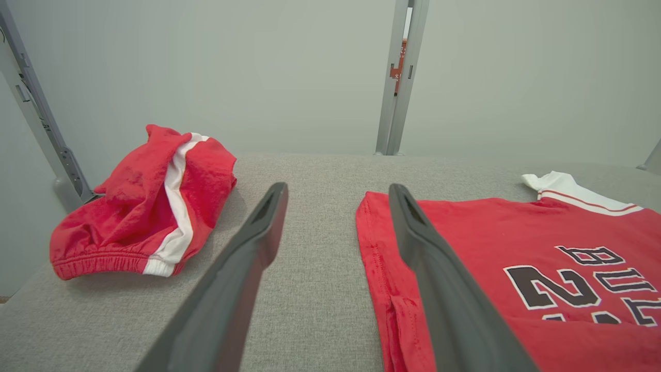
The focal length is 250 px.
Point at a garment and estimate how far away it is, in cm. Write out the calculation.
Position in the image: (136, 231)
Edge pixels: (98, 272), (215, 140)
Apparent size = sqrt((215 - 98)^2 + (272 - 140)^2) = 176 px
Real size: about 16.3 cm
Depth = focal length * real size / apparent size = 250 * 16.3 / 176 = 23.2 cm
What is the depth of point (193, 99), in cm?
69.1
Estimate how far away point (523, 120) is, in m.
0.759
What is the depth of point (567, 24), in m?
0.628
